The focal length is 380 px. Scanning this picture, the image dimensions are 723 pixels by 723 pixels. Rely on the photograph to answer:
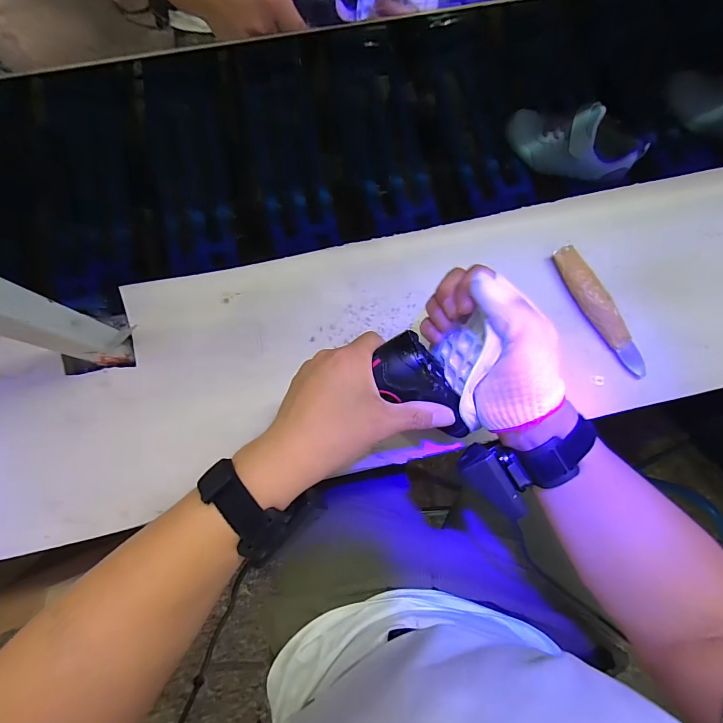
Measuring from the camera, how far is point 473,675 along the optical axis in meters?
0.249

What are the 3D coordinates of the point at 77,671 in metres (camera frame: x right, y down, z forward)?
(-0.155, 0.170, 0.209)

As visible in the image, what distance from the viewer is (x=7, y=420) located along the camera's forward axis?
1.369 feet

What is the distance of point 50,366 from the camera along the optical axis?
42.0cm

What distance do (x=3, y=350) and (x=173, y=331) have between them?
17.1 centimetres

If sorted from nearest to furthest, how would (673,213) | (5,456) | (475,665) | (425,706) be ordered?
(425,706), (475,665), (5,456), (673,213)

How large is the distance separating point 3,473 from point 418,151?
2.094 ft

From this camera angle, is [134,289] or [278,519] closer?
[278,519]

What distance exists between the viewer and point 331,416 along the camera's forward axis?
27.1cm

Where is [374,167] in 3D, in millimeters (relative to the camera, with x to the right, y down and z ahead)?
(20, -279, 555)

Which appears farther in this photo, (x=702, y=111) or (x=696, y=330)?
(x=702, y=111)

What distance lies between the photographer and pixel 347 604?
1.432ft

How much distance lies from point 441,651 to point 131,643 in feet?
0.726

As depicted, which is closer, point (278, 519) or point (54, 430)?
point (278, 519)

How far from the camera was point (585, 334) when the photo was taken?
16.32 inches

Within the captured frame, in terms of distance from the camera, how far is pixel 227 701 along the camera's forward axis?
992 mm

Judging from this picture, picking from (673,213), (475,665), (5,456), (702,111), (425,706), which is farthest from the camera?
(702,111)

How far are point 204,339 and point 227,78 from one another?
0.371 m

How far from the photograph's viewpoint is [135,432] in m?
0.414

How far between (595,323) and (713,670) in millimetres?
307

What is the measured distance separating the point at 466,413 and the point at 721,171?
0.481 meters

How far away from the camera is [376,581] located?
1.454 ft

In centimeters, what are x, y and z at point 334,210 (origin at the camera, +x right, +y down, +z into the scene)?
(-3.7, -21.0, 54.1)
